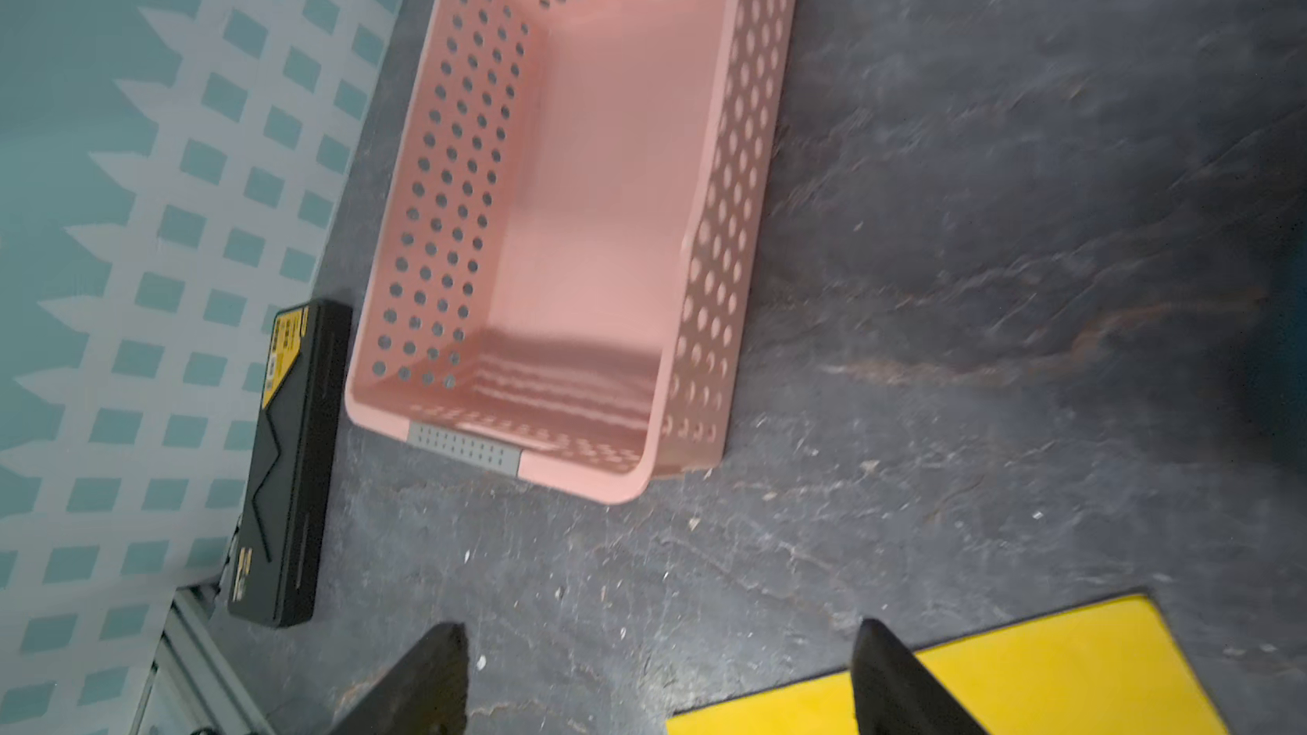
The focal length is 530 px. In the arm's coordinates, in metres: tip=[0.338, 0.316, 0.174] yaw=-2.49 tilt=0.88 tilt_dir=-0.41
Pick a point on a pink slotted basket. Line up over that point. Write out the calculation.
Pink slotted basket: at (555, 313)
Going straight down, the gripper lands at: (840, 576)
Gap right in the picture ≈ -0.163 m
Gap up in the picture ≈ 0.142 m
Picture right, in the arm's axes = (cos(yaw), sin(yaw)) = (cos(-2.49), sin(-2.49)) = (-0.795, -0.606)
Picture up, in the arm's axes = (-sin(yaw), cos(yaw)) = (0.606, -0.795)
Move = gap right × picture right + gap up × picture up = -0.163 × (-0.795, -0.606) + 0.142 × (0.606, -0.795) = (0.216, -0.014) m
New position = tip + move = (0.338, 0.316) + (0.216, -0.014) = (0.554, 0.302) m
Length of the move = √(0.216² + (-0.014)²) = 0.216 m
Lined up to begin with (within 0.02 m)? 0.216 ≥ 0.02, so no
